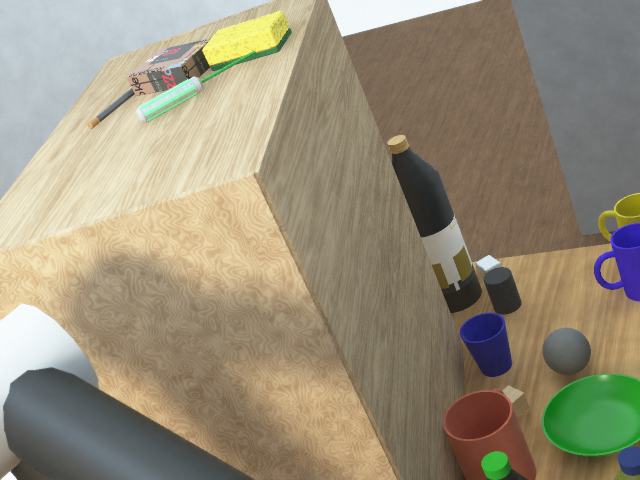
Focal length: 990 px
Input: depth of the mug near (481, 422) relative to the screwdriver near (178, 94), how much more
(Unit: feet) Digits only.
Output: 0.8
Input: Which is more close to camera, the point at (496, 251) or the point at (434, 402)?
Output: point at (434, 402)
Input: From where the camera is, is the sponge near (247, 40) the more distant one compared to the cup near (490, 350)? Answer yes or no.
Output: No.
